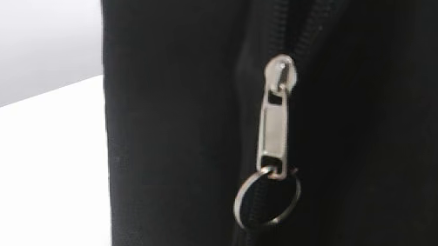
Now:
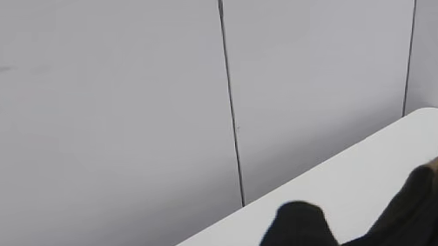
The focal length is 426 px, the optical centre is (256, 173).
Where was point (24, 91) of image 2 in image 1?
out of view
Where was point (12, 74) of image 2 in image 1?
out of view
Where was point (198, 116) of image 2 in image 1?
out of view
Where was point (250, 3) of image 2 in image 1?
out of view
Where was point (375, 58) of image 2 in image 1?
out of view
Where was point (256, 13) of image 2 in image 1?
out of view
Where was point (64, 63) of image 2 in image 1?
out of view
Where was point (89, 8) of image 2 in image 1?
out of view
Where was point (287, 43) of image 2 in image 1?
out of view
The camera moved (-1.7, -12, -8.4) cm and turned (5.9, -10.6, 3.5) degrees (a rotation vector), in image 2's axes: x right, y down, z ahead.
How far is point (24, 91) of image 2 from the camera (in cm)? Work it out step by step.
Same point in image 1: out of view, so can't triangulate
Depth by eye ≈ 45.6 cm
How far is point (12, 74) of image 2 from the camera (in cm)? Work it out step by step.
Same point in image 1: out of view, so can't triangulate
Depth by eye ≈ 44.4 cm
